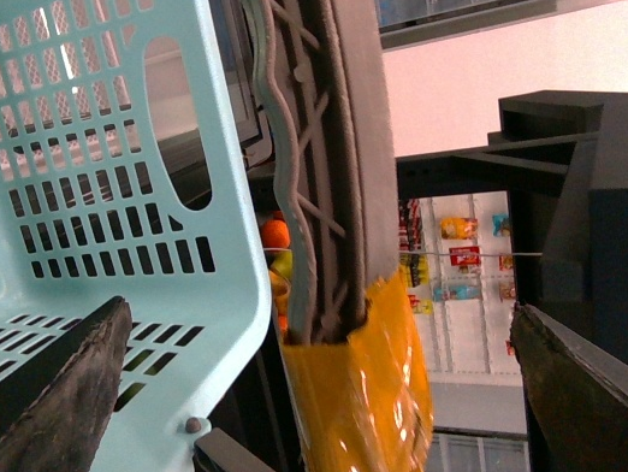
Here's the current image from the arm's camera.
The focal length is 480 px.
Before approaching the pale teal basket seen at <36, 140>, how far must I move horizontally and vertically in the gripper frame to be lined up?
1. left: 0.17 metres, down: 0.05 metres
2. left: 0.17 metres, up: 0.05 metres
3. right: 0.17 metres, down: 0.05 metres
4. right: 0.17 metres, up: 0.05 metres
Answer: 1
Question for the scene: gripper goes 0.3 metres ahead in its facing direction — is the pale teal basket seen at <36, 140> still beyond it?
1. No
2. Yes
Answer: 1
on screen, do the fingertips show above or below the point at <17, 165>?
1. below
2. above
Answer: 1
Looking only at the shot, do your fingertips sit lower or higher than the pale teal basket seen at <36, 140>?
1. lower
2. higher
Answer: 1
